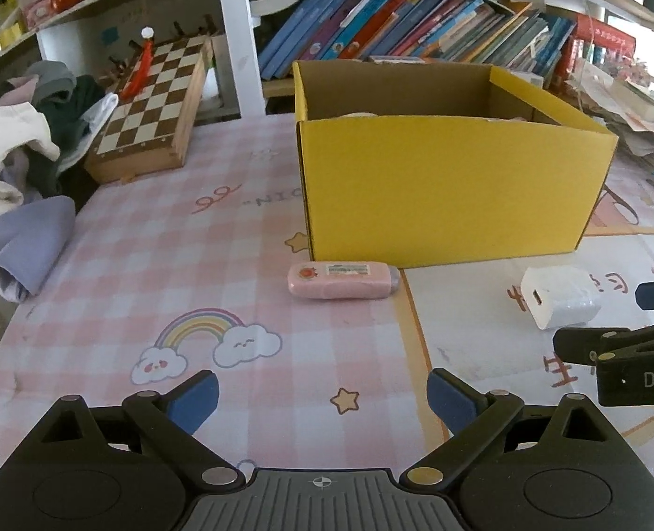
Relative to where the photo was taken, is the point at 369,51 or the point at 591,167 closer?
the point at 591,167

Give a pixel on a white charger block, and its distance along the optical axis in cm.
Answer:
(557, 296), 19.5 cm

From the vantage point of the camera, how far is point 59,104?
1.225 feet

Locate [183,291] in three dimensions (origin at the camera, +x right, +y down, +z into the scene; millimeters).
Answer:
(-109, 19, 251)

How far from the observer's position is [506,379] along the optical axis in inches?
7.19

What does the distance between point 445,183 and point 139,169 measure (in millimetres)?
380

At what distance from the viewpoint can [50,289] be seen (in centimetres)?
26.3

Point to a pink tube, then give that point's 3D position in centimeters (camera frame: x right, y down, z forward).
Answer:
(344,281), at (1.1, 1.1, 22.6)

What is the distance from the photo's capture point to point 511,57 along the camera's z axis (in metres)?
0.526

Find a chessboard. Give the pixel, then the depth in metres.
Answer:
(149, 110), 0.402 metres

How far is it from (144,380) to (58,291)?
16.1 centimetres

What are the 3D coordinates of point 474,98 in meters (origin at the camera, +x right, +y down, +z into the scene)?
(0.174, -0.201, 0.356)

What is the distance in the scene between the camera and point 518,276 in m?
0.242

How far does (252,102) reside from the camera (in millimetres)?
514

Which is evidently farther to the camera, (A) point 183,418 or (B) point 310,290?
(B) point 310,290

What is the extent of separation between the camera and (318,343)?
0.694ft

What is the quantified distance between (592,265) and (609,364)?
20.5 centimetres

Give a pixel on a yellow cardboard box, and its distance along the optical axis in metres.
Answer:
(454,190), 0.207 metres

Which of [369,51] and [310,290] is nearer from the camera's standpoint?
[310,290]

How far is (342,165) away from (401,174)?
36 mm

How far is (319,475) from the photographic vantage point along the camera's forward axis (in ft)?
0.191
